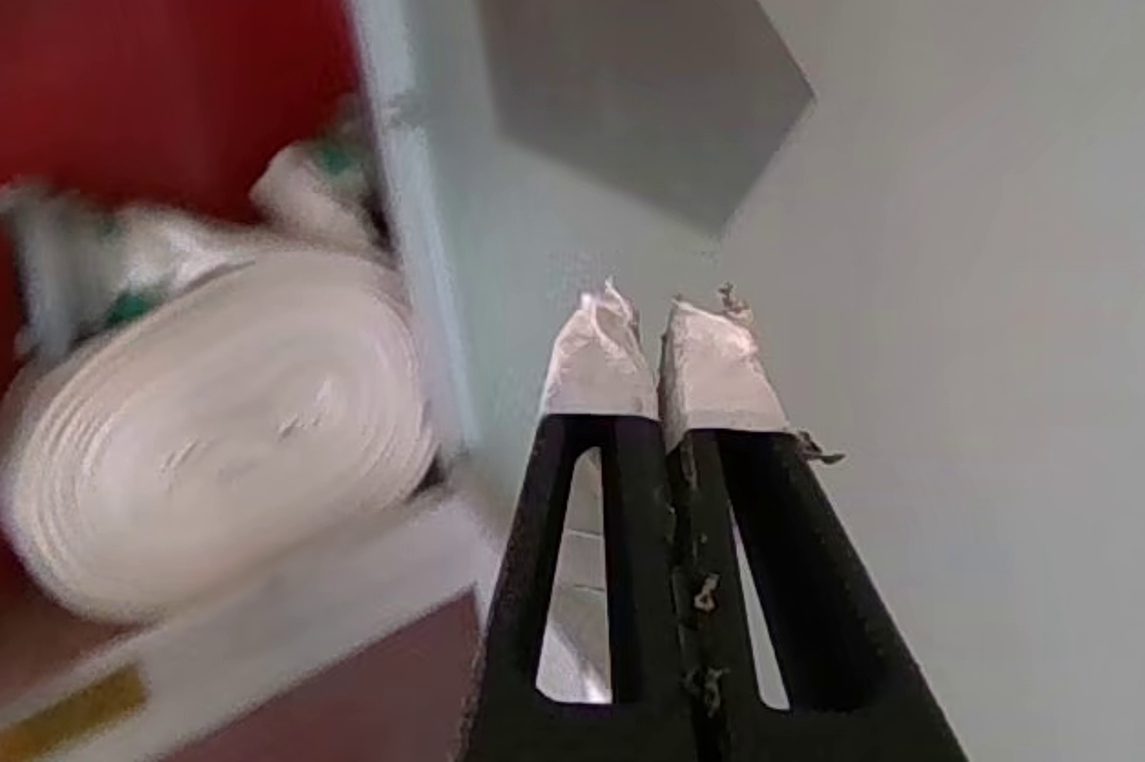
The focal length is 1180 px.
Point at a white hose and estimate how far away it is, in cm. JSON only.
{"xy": [219, 431], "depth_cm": 71.5}
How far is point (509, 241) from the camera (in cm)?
62.2
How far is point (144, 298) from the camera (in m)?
0.682
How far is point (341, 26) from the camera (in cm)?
80.1
